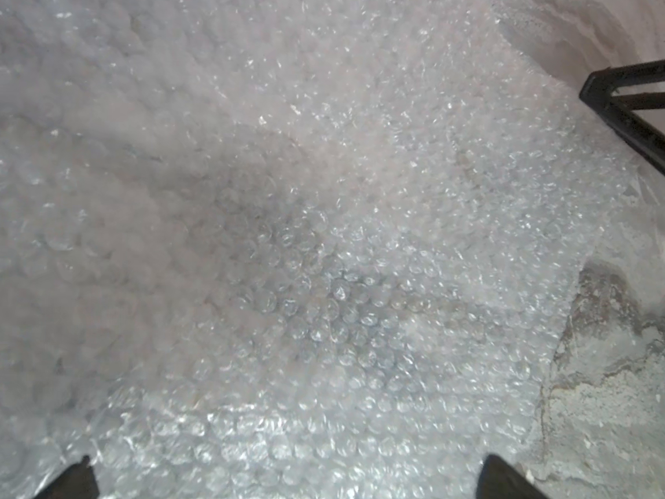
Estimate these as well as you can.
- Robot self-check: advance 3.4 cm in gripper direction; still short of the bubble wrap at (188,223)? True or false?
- True
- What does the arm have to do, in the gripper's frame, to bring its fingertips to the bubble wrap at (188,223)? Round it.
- Left by 4 cm, up by 3 cm and forward by 8 cm
